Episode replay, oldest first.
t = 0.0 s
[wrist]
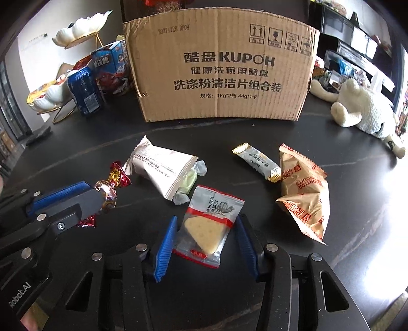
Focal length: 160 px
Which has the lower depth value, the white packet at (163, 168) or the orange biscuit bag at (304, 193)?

Pretty sure it's the orange biscuit bag.

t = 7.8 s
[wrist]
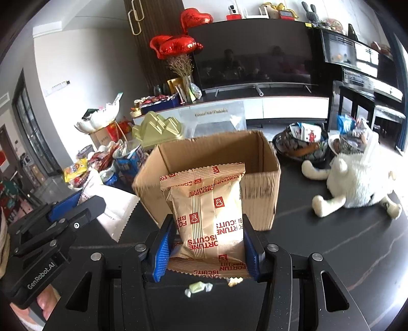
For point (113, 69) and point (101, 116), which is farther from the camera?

Point (113, 69) is further.

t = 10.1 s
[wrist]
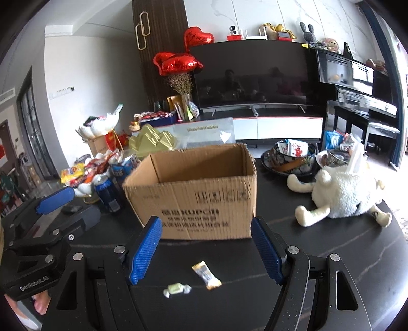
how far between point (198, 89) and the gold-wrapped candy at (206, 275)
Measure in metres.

1.625 m or so.

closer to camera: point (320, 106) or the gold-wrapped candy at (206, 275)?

The gold-wrapped candy at (206, 275) is closest.

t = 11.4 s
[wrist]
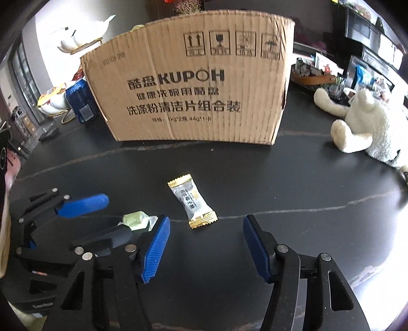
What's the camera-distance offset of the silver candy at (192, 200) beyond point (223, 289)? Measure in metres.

About 0.039 m.

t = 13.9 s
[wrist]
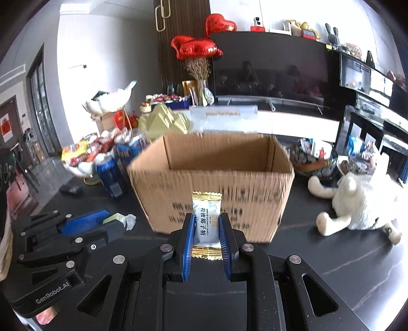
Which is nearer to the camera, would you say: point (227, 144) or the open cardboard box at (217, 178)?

The open cardboard box at (217, 178) is nearer.

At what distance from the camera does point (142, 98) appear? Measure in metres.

Roughly 2.803 m from the viewpoint.

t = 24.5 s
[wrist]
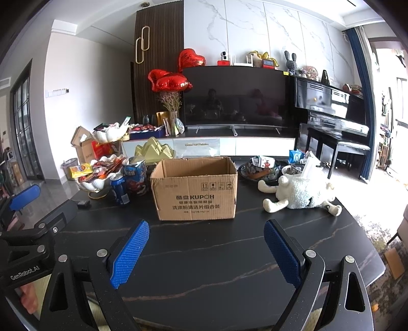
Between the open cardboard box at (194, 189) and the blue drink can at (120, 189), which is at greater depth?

It's the blue drink can.

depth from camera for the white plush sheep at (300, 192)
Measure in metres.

Maybe 0.451 m.

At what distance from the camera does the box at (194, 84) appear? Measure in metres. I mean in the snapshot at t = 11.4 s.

Maybe 0.133 m.

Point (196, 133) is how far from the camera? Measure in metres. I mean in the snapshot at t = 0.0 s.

The camera is 0.198 m from point (196, 133).

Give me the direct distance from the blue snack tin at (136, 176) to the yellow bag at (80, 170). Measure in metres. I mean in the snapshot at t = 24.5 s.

Roughly 0.299 m in a straight line.

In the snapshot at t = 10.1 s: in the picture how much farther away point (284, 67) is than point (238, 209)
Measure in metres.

Roughly 0.901 m farther from the camera.

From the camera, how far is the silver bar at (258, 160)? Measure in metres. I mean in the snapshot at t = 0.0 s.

0.153 m.

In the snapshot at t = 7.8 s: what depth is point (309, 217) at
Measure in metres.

That's 0.283 m.

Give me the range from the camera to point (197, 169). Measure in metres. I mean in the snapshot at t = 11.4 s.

About 0.180 m.

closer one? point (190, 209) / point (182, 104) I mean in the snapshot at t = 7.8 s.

Point (190, 209) is in front.

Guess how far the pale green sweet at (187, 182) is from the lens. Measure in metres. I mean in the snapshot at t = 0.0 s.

That's 0.141 m.

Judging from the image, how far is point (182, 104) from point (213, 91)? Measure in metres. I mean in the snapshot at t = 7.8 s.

About 0.368 m, straight-line.

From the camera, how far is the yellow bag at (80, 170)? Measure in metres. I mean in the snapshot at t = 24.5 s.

0.540 m from the camera.

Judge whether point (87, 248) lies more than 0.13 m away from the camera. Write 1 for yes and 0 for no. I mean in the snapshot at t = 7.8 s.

1

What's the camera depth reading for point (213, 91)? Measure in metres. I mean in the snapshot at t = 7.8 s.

It's 1.463 m away.

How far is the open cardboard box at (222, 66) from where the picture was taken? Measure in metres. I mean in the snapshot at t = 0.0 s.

It's roughly 0.146 m from the lens.

